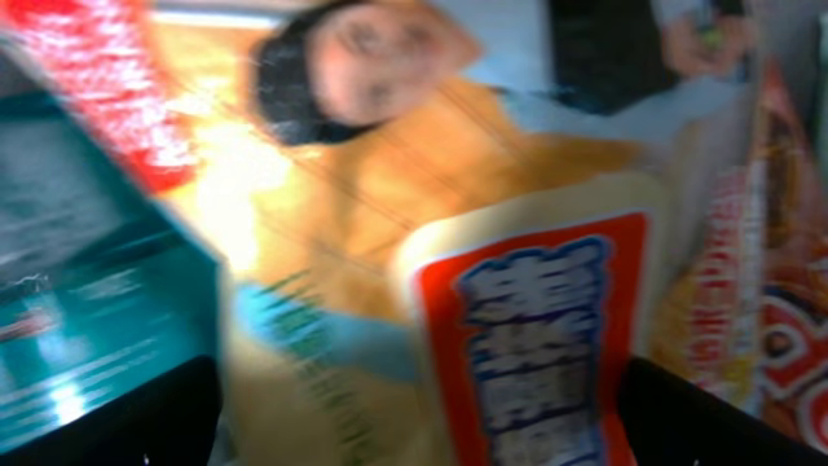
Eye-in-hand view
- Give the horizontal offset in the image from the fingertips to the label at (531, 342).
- Right: 2.4 cm
